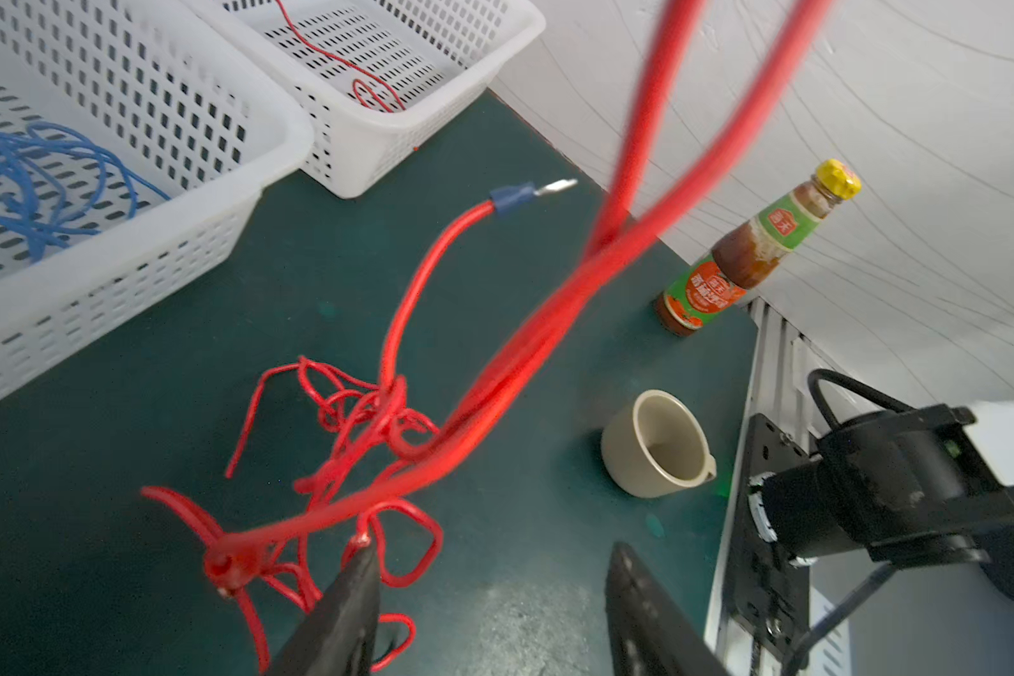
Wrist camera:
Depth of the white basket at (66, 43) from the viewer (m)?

Approximately 0.263m

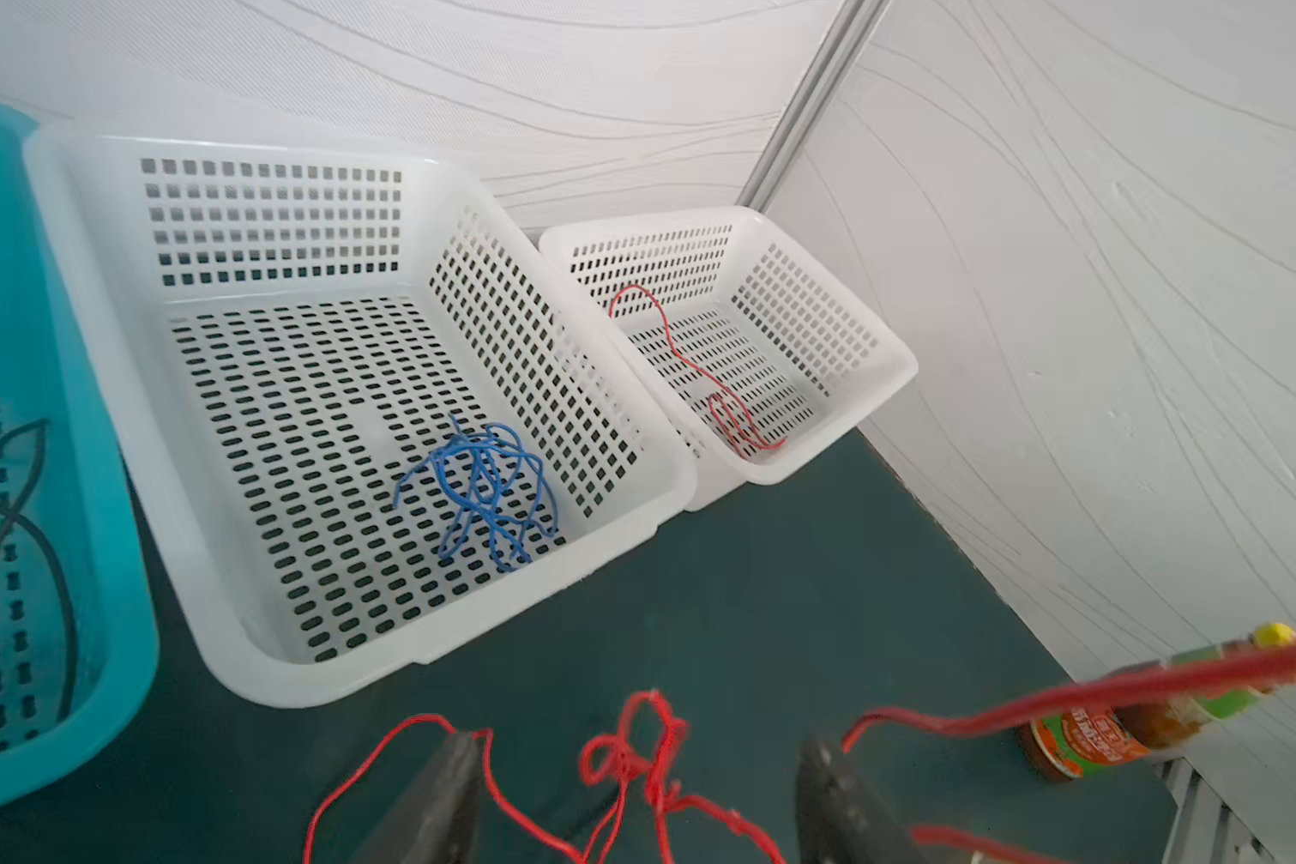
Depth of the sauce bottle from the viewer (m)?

Approximately 0.440m

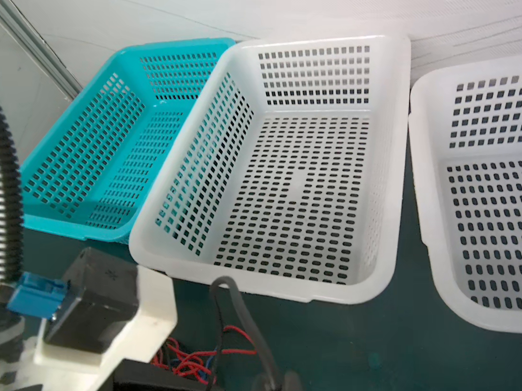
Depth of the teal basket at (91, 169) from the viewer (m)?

Approximately 0.548m

